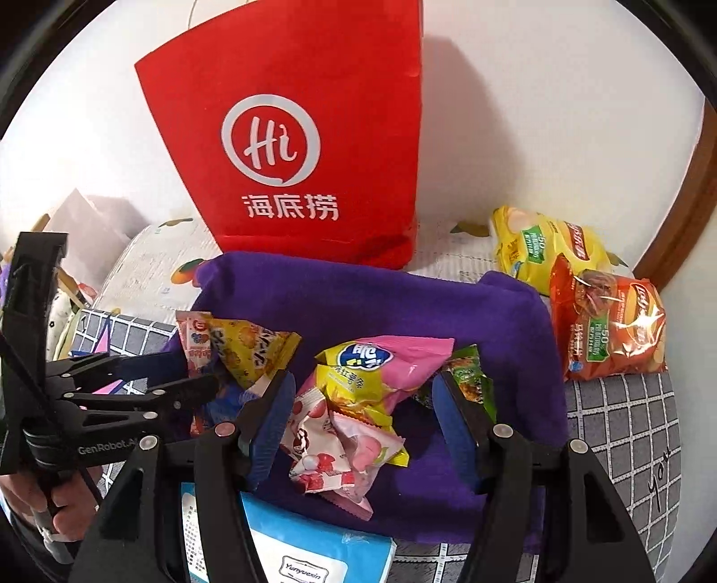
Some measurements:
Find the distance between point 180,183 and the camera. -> 33.8 centimeters
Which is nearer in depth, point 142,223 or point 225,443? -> Point 225,443
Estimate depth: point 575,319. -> 19.3 centimeters
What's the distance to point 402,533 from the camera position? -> 14.0 centimeters
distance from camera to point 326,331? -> 24.9 centimeters
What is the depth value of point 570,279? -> 20.5 centimeters
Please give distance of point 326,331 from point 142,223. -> 49.0 centimeters
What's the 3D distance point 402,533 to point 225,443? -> 15.4 centimeters
